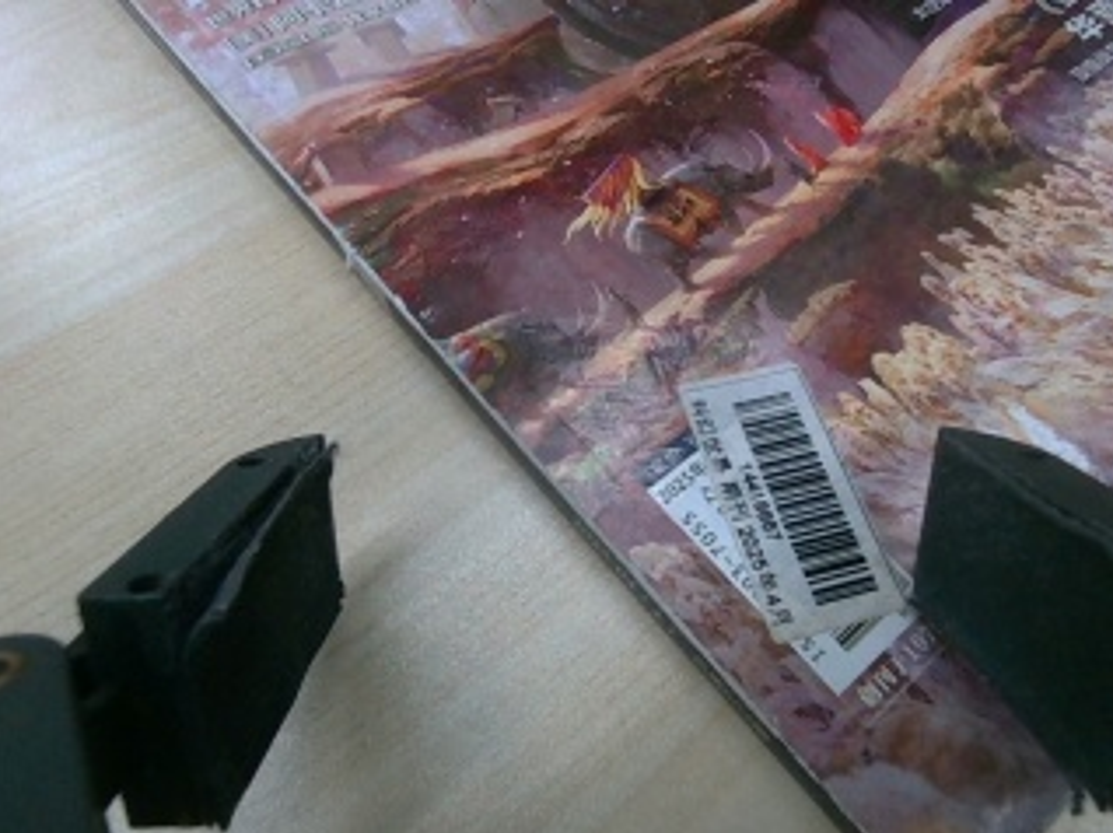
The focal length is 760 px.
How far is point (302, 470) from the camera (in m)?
0.085
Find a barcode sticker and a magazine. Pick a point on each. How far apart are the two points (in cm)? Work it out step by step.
Barcode sticker: at (827, 586), depth ~ 10.0 cm
Magazine: at (950, 201), depth ~ 13.5 cm
Offset across the image ~ 7.0 cm
Depth offset = 13.5 - 10.0 = 3.5 cm
Total distance = sqrt(offset across the image**2 + depth offset**2) = sqrt(7.0**2 + 3.5**2) = 7.8 cm
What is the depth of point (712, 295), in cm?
12.4
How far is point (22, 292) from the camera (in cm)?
13.2
